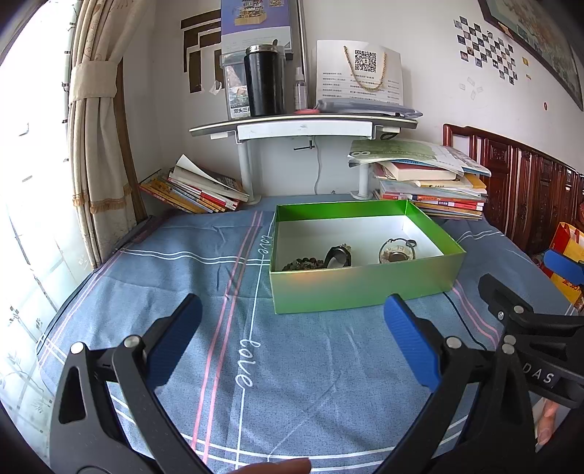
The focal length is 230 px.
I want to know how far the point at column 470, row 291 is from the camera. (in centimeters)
About 26.9 cm

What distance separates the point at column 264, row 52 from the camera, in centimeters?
About 33.2 cm

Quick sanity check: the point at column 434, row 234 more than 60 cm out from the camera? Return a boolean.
False

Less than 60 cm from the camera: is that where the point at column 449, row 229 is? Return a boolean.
True

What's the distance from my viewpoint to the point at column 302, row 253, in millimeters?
About 404 mm

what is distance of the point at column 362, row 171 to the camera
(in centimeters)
About 61.6 cm

